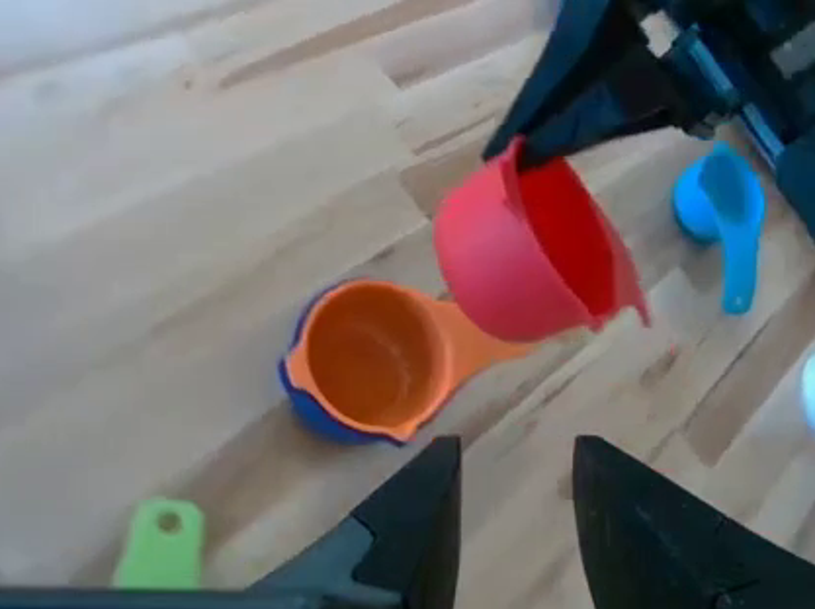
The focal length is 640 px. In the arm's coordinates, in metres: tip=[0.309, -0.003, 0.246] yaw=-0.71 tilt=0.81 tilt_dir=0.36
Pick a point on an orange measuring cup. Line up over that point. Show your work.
Orange measuring cup: at (391, 348)
Where the gripper would land: (264, 544)
Gap right in the picture ≈ 0.059 m
Gap up in the picture ≈ 0.111 m
Picture right, in the arm's axes = (cos(yaw), sin(yaw)) = (cos(-0.71), sin(-0.71)) = (0.758, -0.652)
Picture up, in the arm's axes = (-sin(yaw), cos(yaw)) = (0.652, 0.758)
Move = gap right × picture right + gap up × picture up = 0.059 × (0.758, -0.652) + 0.111 × (0.652, 0.758) = (0.117, 0.046) m
Target = tip + move = (0.309, -0.003) + (0.117, 0.046) = (0.426, 0.043) m
Length of the move = √(0.117² + 0.046²) = 0.126 m
Already lined up (within 0.02 m)? 0.126 ≥ 0.02, so no
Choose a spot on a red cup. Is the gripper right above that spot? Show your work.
Red cup: at (538, 272)
Where the gripper would land: (264, 544)
Gap right in the picture ≈ 0.049 m
Gap up in the picture ≈ 0.079 m
Picture right, in the arm's axes = (cos(yaw), sin(yaw)) = (cos(-0.71), sin(-0.71)) = (0.758, -0.652)
Picture up, in the arm's axes = (-sin(yaw), cos(yaw)) = (0.652, 0.758)
Move = gap right × picture right + gap up × picture up = 0.049 × (0.758, -0.652) + 0.079 × (0.652, 0.758) = (0.089, 0.028) m
Target = tip + move = (0.309, -0.003) + (0.089, 0.028) = (0.398, 0.025) m
Length of the move = √(0.089² + 0.028²) = 0.093 m
Lined up (within 0.02 m)? 0.093 ≥ 0.02, so no
